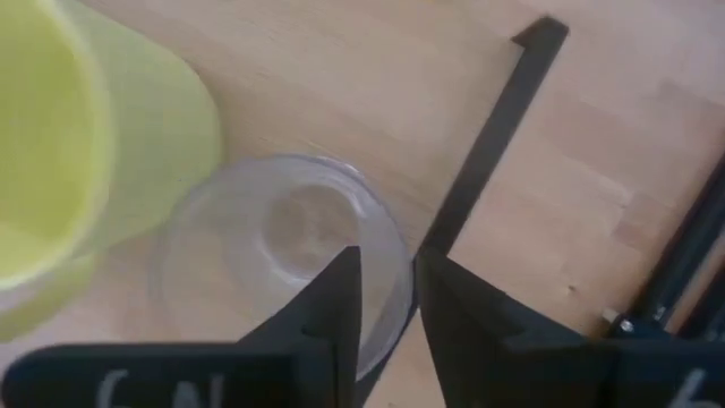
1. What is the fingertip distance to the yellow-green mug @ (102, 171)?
Around 8.3 cm.
